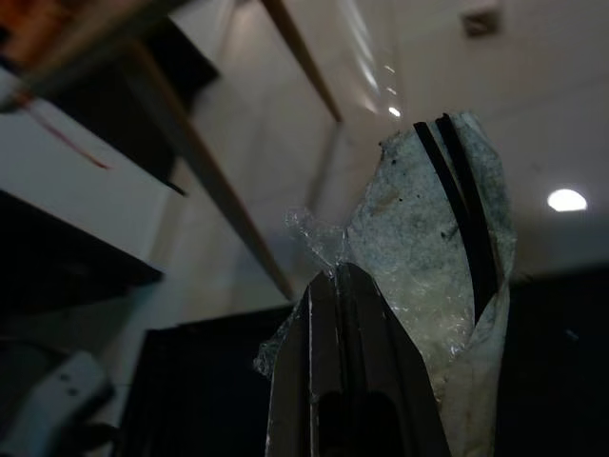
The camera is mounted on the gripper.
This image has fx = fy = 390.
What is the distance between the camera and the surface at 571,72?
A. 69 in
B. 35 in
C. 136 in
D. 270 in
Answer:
B
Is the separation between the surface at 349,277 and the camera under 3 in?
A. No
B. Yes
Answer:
A
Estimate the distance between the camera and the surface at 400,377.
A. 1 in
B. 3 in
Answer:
B
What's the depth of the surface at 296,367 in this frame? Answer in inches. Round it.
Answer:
3 in.
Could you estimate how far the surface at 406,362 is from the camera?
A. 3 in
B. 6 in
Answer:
A
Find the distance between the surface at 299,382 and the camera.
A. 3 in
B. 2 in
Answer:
A
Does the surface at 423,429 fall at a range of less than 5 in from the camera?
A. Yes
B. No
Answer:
A
